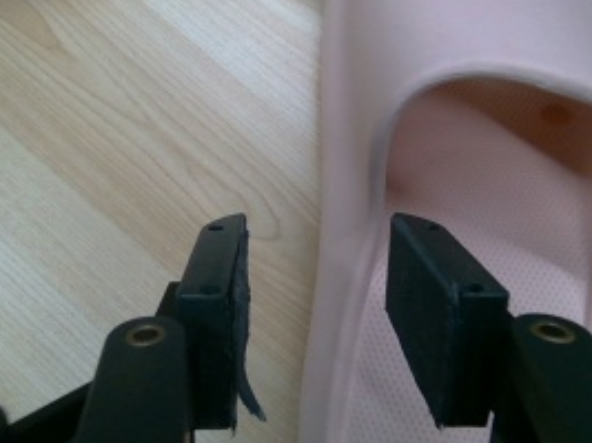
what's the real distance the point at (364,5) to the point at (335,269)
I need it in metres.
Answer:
Somewhere around 0.083 metres.
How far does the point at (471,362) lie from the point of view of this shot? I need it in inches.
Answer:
That's 3.0 inches.
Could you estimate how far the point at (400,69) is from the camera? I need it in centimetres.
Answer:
12.0 centimetres from the camera.
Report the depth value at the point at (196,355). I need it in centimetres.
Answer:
I'd estimate 7.5 centimetres.
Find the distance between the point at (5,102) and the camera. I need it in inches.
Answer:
I'd say 7.3 inches.
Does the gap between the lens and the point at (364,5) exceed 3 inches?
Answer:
yep
